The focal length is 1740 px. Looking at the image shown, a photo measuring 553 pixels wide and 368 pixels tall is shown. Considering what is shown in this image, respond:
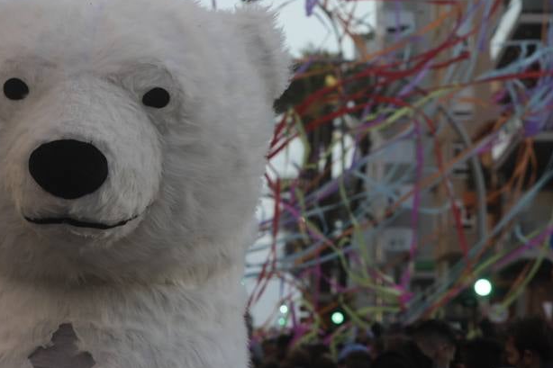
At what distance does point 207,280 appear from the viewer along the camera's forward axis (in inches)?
161

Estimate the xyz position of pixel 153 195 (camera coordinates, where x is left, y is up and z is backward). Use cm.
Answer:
(27, -3, -386)

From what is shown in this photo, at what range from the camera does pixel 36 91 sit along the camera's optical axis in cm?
393

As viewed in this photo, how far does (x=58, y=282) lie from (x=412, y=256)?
19.3 m

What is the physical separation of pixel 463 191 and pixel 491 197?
36454 millimetres

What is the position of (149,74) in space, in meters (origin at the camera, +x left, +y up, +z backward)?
(0.29, 0.25, -3.96)

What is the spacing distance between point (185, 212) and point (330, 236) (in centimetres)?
1898

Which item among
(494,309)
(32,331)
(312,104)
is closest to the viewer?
(32,331)

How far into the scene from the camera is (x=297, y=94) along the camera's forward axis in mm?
44823

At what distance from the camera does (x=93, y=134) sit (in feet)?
12.2

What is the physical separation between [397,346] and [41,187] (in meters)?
6.11

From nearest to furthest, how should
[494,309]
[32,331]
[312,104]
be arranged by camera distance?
[32,331], [312,104], [494,309]

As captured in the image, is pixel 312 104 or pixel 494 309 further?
pixel 494 309

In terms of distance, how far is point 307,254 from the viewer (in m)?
20.4

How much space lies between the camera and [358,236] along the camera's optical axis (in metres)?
20.9

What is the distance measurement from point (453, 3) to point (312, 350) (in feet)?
16.1

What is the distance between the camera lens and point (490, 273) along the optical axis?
77.9 feet

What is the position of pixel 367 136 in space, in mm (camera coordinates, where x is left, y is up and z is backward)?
(-1738, 905, -33260)

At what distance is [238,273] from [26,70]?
2.40 ft

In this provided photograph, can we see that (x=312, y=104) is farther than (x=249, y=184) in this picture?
Yes

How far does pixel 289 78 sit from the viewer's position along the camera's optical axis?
14.6 feet

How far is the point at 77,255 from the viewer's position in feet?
12.5
